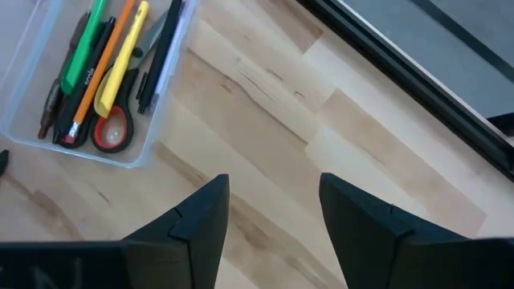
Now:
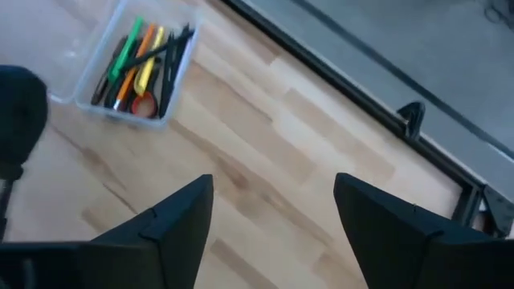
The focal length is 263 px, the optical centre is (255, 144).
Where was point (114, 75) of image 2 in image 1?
[70, 83]
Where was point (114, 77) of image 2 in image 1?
[70, 86]
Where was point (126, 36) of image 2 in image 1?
[89, 12]
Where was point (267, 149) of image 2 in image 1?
[296, 188]
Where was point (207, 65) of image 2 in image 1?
[210, 55]
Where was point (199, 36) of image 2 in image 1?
[198, 9]
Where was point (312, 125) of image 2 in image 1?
[365, 149]
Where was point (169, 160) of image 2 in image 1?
[155, 209]
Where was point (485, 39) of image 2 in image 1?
out of view
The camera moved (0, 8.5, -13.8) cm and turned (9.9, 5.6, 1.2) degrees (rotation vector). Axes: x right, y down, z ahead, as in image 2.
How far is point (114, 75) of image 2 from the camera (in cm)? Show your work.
Match in image 1: (70, 83)
Lens distortion: small
Corrected for the turn = (70, 83) rotated by (-9.9, -5.6, -1.2) degrees = (33, 131)
Shift in x = 33 - 114 = -81 px
Pixels from centre = 33 - 255 = -222 px
Depth = (focal length * move right - pixels from centre * move ahead) / shift = (263 * 0 - (-222) * (-13.8)) / (-81) = (0 - 3063.6) / (-81) = -3063.6 / (-81) = 37.8 cm
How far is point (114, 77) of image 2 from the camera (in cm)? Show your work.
Match in image 1: (70, 86)
Lens distortion: small
Corrected for the turn = (70, 86) rotated by (-9.9, -5.6, -1.2) degrees = (33, 134)
Shift in x = 33 - 114 = -81 px
Pixels from centre = 33 - 255 = -222 px
Depth = (focal length * move right - pixels from centre * move ahead) / shift = (263 * 0 - (-222) * (-13.8)) / (-81) = (0 - 3063.6) / (-81) = -3063.6 / (-81) = 37.8 cm
